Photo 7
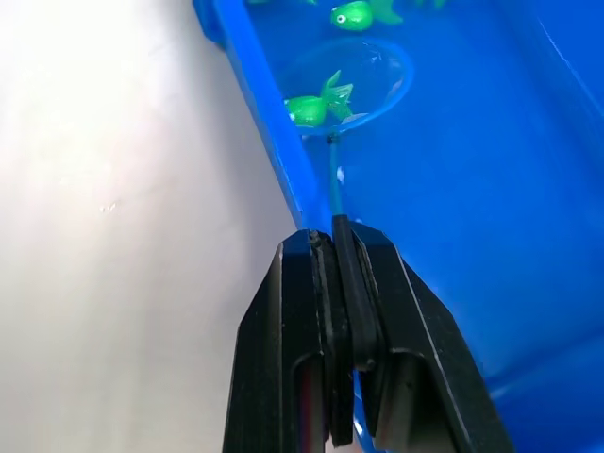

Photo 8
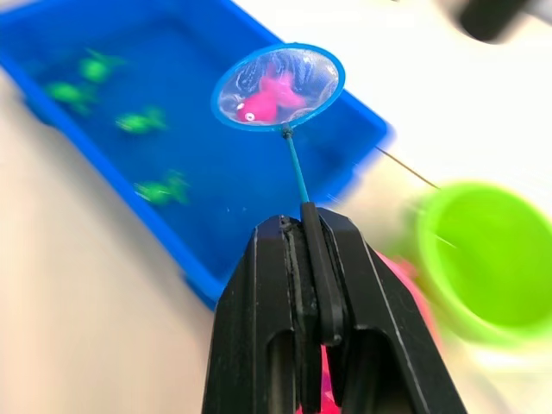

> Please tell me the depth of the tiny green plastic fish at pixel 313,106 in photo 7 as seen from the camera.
Depth: 176 millimeters.
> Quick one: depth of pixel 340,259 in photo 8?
Approximately 67 millimeters.
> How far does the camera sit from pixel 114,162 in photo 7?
Pixel 114,162 in photo 7 sits about 209 millimeters away.
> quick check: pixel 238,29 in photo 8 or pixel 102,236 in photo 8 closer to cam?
I'd say pixel 102,236 in photo 8.
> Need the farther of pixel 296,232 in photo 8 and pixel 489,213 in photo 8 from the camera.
That's pixel 489,213 in photo 8.
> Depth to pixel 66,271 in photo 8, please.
I'd estimate 252 millimeters.
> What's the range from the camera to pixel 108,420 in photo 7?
Estimated at 166 millimeters.
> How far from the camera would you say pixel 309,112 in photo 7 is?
Estimated at 177 millimeters.
